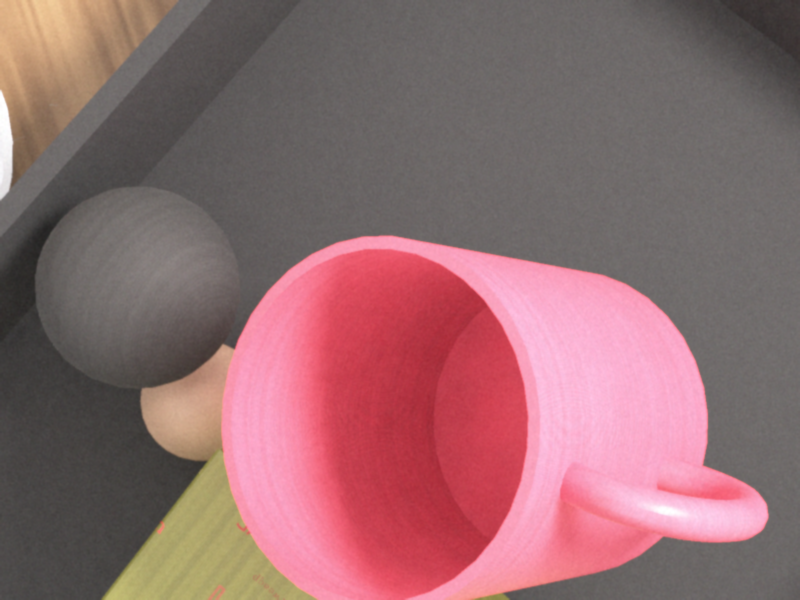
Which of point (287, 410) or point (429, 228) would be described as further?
point (429, 228)

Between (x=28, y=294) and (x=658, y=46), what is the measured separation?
0.783ft

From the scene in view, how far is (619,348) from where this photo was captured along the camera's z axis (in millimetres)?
397

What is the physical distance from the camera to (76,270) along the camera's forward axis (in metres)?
0.450

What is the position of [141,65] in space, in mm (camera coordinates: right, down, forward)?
(-80, -73, 476)

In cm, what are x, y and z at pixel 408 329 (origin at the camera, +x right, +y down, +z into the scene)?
(0.2, 0.9, 44.9)

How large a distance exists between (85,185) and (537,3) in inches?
6.95

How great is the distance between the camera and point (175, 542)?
1.447ft

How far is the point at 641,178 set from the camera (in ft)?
1.782

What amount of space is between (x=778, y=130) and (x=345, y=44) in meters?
0.158

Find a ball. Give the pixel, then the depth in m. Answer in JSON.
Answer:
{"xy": [137, 287], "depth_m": 0.447}

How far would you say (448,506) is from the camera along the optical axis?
0.467 metres

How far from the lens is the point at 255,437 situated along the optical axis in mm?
400

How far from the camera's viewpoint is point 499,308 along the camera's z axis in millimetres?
354

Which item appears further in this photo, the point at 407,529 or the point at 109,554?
the point at 109,554

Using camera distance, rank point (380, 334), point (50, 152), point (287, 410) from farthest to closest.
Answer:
point (50, 152) > point (380, 334) > point (287, 410)

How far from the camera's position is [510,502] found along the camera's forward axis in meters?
0.463

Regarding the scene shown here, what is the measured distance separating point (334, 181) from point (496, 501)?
5.48 inches
